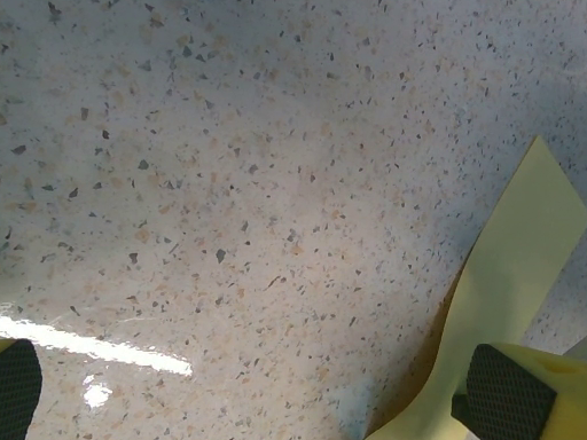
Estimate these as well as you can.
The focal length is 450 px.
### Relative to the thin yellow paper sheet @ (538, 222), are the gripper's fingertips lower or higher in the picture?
The gripper's fingertips are lower in the picture.

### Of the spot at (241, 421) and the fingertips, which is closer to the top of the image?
The fingertips are nearer the top of the image than the spot at (241, 421).

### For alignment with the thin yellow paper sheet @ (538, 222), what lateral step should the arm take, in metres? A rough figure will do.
Approximately 0.16 m to the right.

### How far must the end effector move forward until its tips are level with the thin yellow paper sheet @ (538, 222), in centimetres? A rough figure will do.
14 cm.

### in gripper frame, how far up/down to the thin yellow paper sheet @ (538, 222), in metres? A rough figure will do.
It's 0.05 m down in the gripper's frame.

